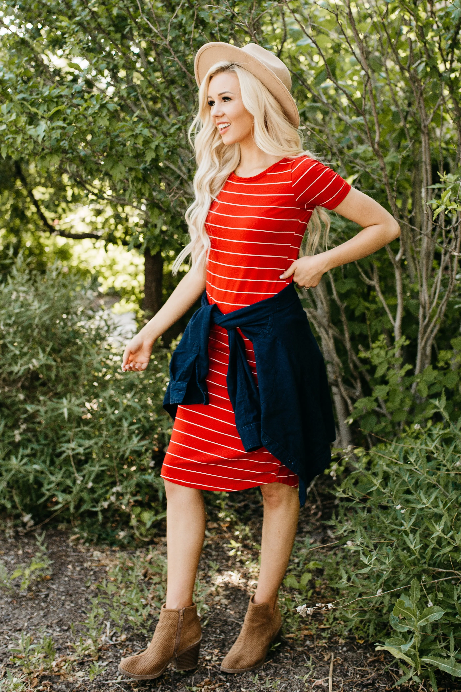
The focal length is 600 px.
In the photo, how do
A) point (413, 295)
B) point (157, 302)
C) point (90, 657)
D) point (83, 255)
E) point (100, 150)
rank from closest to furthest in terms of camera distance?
point (90, 657), point (100, 150), point (413, 295), point (157, 302), point (83, 255)

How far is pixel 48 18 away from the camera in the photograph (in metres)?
2.81

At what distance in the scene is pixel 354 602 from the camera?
81.7 inches

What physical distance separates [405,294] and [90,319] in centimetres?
161

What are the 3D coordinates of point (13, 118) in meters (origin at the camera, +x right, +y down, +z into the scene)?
(-0.87, -0.92, 2.43)

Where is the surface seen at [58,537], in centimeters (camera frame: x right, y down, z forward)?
(-81, 90, 284)

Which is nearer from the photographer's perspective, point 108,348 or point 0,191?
point 108,348

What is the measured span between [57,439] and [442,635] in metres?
1.93

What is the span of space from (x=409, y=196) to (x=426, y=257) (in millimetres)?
390

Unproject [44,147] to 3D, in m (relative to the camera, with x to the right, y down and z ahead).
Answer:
(-0.80, -0.86, 2.59)

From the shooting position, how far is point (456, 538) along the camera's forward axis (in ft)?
5.64

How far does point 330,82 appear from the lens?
3.13 meters

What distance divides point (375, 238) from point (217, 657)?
147 centimetres

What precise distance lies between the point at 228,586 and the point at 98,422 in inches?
38.7

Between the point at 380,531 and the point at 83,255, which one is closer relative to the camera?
the point at 380,531

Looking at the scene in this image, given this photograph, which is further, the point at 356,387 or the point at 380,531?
the point at 356,387

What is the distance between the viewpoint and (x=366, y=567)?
6.62 feet

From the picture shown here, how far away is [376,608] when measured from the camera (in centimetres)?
207

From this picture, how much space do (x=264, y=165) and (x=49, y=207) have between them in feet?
8.02

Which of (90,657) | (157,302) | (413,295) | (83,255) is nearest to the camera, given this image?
(90,657)

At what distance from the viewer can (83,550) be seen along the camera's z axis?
2.74 m

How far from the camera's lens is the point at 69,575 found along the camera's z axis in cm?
254

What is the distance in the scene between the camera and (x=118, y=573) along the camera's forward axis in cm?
244
